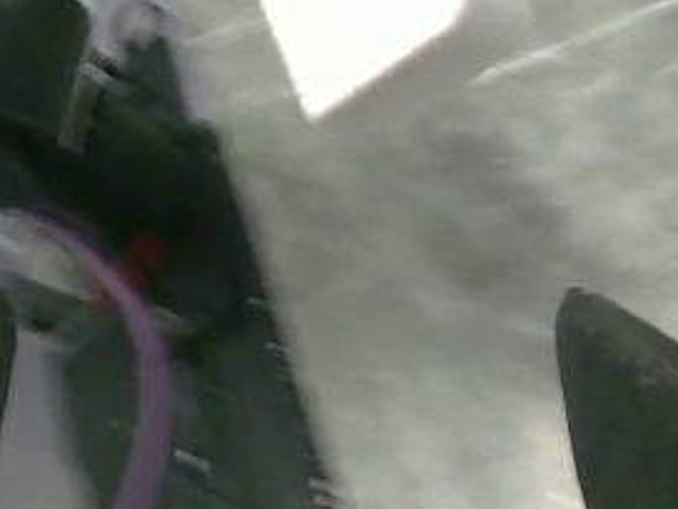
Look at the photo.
From the camera's point of view, is the spot at pixel [375, 370] or the spot at pixel [654, 308] farther away?
1. the spot at pixel [375, 370]
2. the spot at pixel [654, 308]
1

Who is nearer to the camera, the spot at pixel [365, 447] or the spot at pixel [90, 290]?
1. the spot at pixel [365, 447]
2. the spot at pixel [90, 290]
1

What distance separates the spot at pixel [432, 223] from the camera?
1. 83.8 cm
2. 58.0 cm
3. 40.1 cm
3

Is the spot at pixel [544, 387] nearer the camera than the spot at pixel [282, 73], or is it the reverse?
1. the spot at pixel [282, 73]
2. the spot at pixel [544, 387]
2

